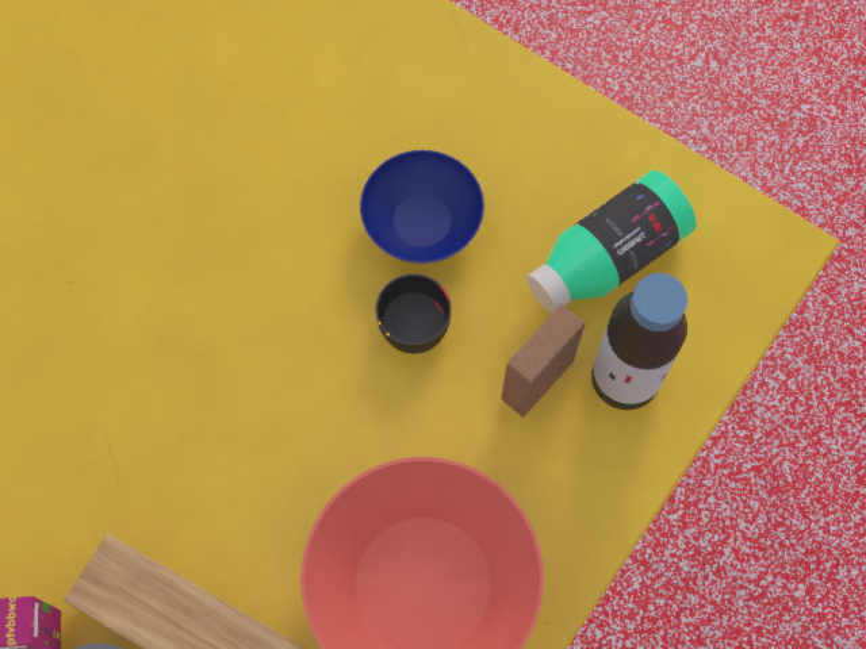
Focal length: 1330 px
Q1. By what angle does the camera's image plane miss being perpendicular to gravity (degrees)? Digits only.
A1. 20

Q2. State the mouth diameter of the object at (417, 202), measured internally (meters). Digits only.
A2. 0.080

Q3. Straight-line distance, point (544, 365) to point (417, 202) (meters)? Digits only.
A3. 0.179

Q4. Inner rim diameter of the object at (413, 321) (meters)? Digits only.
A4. 0.046

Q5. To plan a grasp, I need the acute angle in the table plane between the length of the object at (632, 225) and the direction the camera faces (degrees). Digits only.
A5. 54

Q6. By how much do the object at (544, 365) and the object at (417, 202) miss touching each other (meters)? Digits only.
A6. 0.082

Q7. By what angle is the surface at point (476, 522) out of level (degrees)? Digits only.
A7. 50

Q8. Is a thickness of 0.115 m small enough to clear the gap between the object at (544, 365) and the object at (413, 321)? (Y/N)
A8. N.

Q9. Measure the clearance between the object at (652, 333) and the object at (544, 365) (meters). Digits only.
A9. 0.013

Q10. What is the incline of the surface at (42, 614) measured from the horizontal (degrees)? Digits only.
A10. 90

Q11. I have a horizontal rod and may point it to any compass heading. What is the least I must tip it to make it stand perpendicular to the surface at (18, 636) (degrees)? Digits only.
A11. 89

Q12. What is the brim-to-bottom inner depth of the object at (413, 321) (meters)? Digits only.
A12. 0.025

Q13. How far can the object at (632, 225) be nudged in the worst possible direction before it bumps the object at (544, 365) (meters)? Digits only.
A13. 0.014

